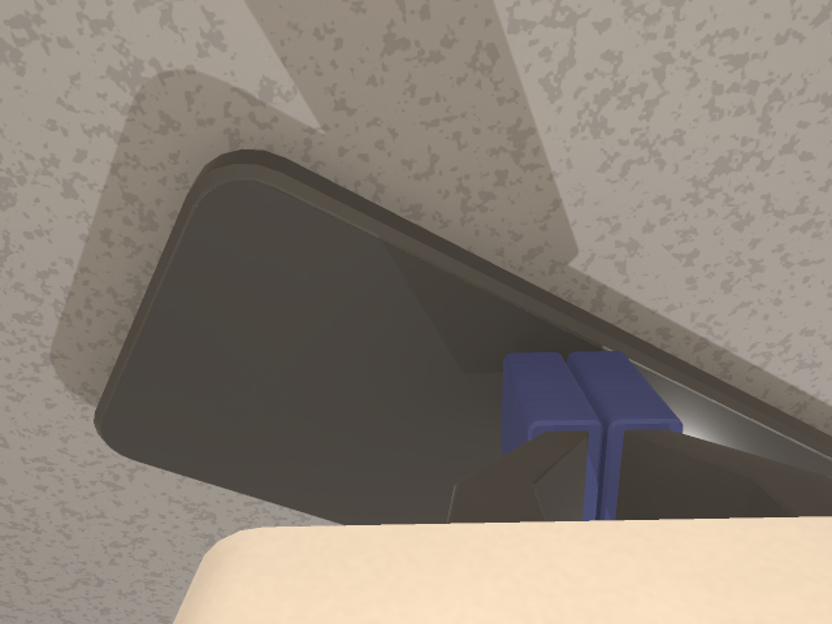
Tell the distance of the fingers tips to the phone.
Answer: The distance from the fingertips to the phone is 0.039 m.
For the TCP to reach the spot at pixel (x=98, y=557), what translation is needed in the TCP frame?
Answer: The three-part move needed to put the fingertips on the spot at pixel (x=98, y=557) is 0.113 m left, 0.064 m down and 0.036 m forward.
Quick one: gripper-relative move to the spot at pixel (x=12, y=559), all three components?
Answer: For the jaws to reach the spot at pixel (x=12, y=559), they need to travel 0.136 m left, 0.064 m down and 0.035 m forward.
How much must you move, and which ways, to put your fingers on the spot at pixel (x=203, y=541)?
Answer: Reaching the spot at pixel (x=203, y=541) means the fingers travel 0.083 m left, 0.057 m down and 0.034 m forward.
